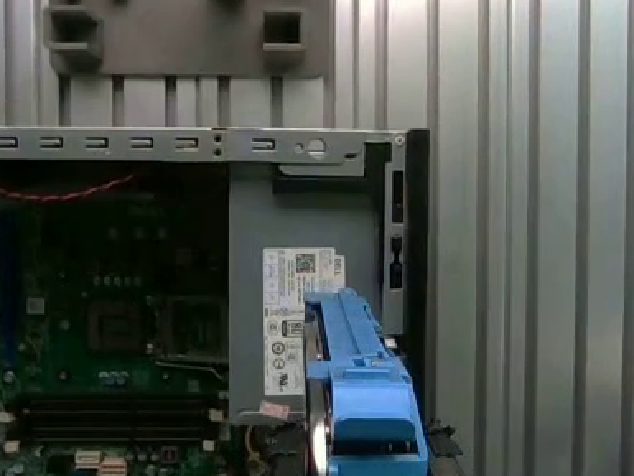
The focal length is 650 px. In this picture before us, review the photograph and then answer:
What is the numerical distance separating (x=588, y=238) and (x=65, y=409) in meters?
0.42

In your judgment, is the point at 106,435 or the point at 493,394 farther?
the point at 493,394

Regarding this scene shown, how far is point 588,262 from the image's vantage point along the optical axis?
0.51m

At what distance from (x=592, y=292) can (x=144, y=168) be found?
36.3 centimetres

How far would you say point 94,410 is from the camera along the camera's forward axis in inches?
18.86

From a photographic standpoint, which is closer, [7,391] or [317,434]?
[317,434]

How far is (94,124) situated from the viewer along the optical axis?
1.593ft

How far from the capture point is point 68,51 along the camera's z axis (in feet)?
1.45

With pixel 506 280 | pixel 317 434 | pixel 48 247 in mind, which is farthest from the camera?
pixel 506 280

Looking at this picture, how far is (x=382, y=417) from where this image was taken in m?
0.14

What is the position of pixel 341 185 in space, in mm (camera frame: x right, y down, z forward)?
(13, -28, 338)

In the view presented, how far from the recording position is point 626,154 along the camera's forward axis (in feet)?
1.67

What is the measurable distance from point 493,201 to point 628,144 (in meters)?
0.12

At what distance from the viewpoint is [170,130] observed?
1.046 feet

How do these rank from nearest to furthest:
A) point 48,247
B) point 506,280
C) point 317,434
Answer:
point 317,434 → point 48,247 → point 506,280

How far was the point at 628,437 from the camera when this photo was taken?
0.52m

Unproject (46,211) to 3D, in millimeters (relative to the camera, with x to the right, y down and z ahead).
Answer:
(-196, -19, 470)

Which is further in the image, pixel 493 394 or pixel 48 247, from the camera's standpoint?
pixel 493 394

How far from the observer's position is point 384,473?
13.4cm

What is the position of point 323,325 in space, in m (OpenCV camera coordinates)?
(0.002, 0.028, 0.210)

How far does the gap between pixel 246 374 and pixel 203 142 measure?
0.401 feet

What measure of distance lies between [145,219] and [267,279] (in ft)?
0.55

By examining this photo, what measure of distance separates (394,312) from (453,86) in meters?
0.23
